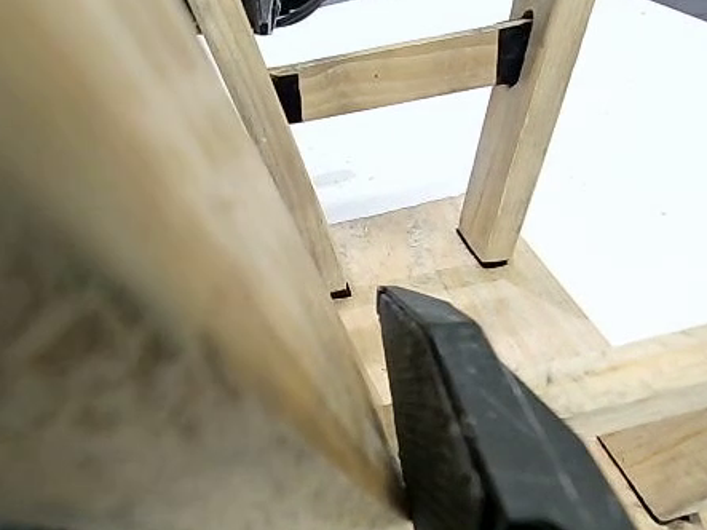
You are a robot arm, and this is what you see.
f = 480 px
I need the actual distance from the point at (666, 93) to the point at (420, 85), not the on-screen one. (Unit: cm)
32 cm

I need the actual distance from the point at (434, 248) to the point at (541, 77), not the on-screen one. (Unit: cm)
12 cm

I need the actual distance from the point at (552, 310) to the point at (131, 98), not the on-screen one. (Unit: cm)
27 cm

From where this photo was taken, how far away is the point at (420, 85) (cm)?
23 cm

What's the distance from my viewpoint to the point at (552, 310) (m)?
0.29 m

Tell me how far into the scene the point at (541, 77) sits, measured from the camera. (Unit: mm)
239 mm

